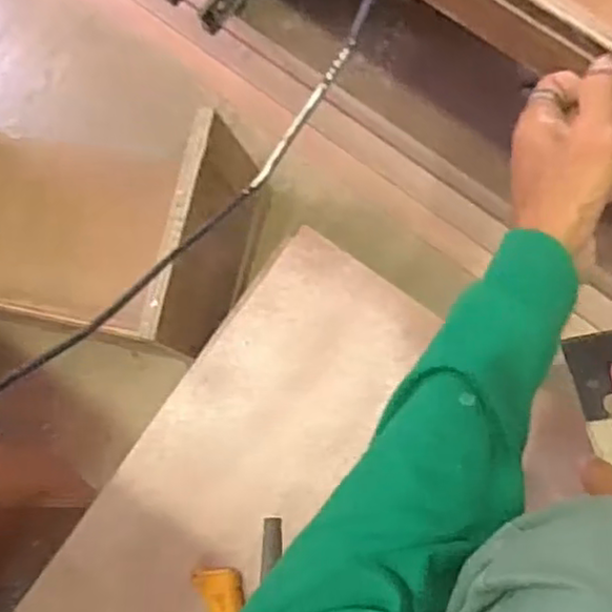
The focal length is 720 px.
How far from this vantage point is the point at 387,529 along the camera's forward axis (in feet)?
1.03

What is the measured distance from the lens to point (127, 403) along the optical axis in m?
0.89

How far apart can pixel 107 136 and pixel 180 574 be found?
606 mm

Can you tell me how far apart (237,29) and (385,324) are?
48.8cm

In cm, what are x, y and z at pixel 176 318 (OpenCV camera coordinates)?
(-12.7, 1.7, 74.3)

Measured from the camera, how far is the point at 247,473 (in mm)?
633

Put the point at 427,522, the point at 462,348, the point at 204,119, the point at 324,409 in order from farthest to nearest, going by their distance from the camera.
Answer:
the point at 204,119, the point at 324,409, the point at 462,348, the point at 427,522

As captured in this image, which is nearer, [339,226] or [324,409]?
[324,409]

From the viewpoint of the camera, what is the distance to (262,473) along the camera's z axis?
627mm

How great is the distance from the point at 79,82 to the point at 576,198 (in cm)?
80.0

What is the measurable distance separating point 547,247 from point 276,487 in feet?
1.15

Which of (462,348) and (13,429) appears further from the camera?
(13,429)

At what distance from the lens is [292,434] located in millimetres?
631

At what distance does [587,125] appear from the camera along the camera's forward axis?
382 millimetres

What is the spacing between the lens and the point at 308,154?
881 mm

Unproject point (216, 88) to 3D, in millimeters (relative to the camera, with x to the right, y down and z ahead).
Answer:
(-106, -263, 961)

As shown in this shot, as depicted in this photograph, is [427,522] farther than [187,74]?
No

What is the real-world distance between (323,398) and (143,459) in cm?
18.8

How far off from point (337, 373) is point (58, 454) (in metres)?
0.43

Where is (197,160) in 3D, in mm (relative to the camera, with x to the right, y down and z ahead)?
(-100, -134, 732)

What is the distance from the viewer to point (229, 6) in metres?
0.88

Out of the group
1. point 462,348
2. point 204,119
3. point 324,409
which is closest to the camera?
point 462,348

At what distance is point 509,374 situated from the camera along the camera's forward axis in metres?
0.35
